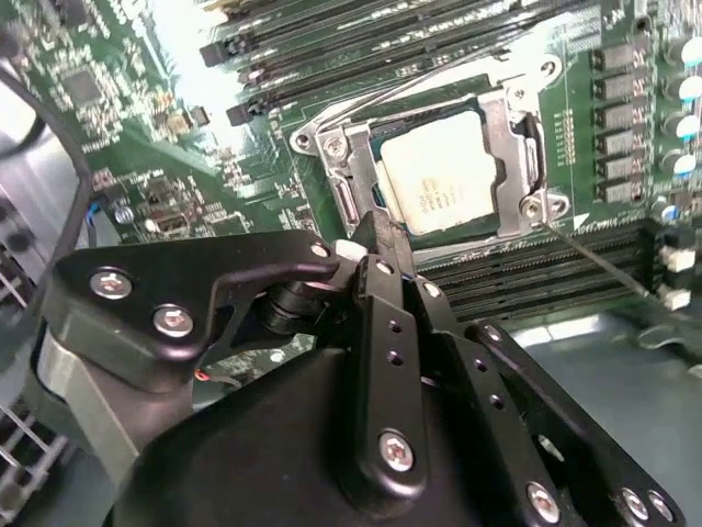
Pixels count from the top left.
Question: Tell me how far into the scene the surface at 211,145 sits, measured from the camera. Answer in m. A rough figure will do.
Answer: 0.18 m

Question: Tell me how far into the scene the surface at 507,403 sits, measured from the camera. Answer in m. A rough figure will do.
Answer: 0.09 m

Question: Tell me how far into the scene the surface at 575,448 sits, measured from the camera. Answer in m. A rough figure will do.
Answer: 0.10 m

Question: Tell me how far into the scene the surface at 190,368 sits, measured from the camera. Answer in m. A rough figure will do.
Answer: 0.07 m

